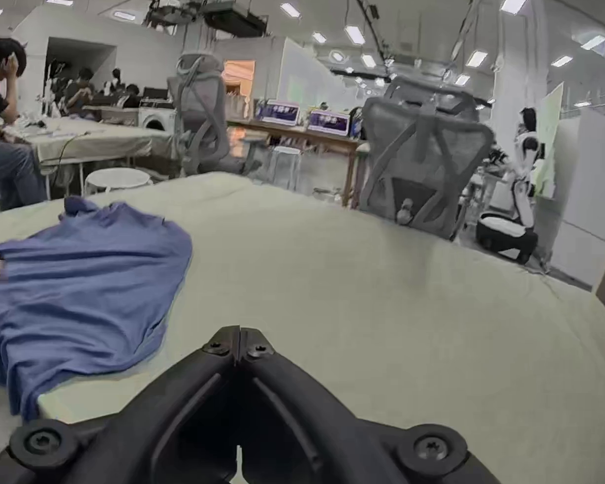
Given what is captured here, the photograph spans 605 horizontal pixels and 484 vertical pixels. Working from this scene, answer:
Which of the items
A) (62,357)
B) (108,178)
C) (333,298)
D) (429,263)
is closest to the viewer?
(62,357)

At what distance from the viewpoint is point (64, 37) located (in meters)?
3.307

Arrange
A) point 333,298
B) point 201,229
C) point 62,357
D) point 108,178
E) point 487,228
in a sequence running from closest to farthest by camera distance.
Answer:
point 62,357 → point 333,298 → point 201,229 → point 108,178 → point 487,228

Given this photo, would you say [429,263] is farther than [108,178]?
No

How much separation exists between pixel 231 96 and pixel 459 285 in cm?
212.0

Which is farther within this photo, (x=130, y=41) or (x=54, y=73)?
(x=130, y=41)

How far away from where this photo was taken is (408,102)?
2.978 feet

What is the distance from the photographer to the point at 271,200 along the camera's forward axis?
1.097m

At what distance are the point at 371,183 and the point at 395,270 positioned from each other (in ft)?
1.956

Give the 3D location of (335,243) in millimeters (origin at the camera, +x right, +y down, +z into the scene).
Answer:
(97, 5, 826)

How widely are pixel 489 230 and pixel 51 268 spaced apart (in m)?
3.244

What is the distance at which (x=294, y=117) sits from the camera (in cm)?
210.4

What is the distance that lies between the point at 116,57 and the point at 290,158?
215.70 inches

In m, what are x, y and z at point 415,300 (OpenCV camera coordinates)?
(0.263, 0.137, 0.617)

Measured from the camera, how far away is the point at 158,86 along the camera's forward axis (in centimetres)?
585.2

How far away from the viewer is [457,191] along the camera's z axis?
1051mm

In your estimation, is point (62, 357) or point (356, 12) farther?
point (356, 12)

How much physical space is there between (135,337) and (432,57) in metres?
9.366

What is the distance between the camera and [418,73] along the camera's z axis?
7060mm

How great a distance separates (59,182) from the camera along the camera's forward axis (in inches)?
47.14

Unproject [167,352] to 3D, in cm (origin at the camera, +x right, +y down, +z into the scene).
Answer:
(-17.4, 15.6, 33.3)

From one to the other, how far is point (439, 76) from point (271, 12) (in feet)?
17.129

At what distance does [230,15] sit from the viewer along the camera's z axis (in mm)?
4881
